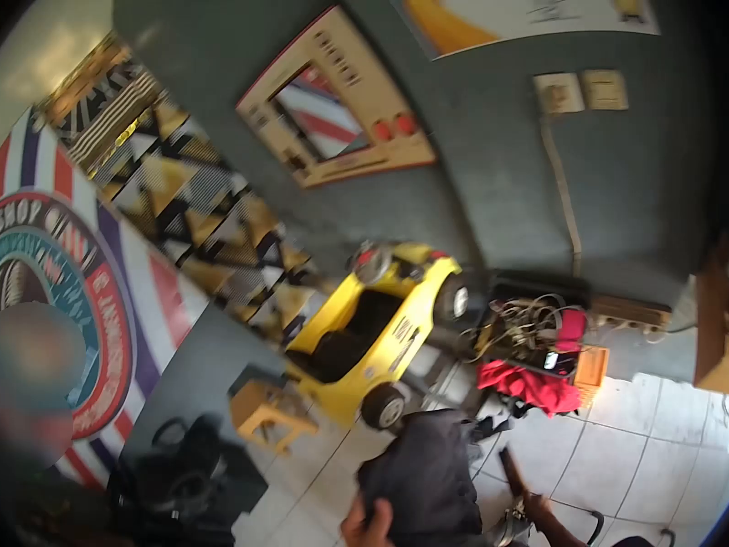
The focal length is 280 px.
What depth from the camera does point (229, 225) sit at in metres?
1.583

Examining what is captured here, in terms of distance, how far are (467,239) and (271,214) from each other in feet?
4.314

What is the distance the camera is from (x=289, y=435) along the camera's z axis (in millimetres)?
1571

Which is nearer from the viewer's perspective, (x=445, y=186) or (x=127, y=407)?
(x=445, y=186)

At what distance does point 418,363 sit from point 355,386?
2.773 ft

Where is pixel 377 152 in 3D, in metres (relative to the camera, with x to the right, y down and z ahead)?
(0.038, -0.364, 0.787)

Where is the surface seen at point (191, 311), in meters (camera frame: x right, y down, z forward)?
(-1.027, 0.218, 1.419)

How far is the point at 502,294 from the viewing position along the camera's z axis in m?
0.915

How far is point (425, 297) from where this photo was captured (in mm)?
855

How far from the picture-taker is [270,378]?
5.742 feet

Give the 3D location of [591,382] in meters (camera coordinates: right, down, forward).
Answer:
(0.903, 0.423, 0.772)

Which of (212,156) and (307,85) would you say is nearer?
(212,156)

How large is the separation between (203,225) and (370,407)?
56.82 inches

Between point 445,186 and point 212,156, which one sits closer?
point 445,186

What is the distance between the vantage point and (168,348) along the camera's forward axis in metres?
1.334

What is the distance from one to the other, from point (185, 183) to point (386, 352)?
4.825ft

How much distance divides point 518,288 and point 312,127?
1.820 metres

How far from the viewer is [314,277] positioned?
208.0cm

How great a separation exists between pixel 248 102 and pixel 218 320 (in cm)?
120.0

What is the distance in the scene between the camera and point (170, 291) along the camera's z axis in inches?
53.75

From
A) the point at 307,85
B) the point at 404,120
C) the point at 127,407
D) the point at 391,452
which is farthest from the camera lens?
the point at 307,85

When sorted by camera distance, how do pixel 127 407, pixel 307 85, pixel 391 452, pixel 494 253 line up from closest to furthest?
pixel 391 452, pixel 494 253, pixel 127 407, pixel 307 85

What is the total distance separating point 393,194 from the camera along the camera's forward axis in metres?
0.953
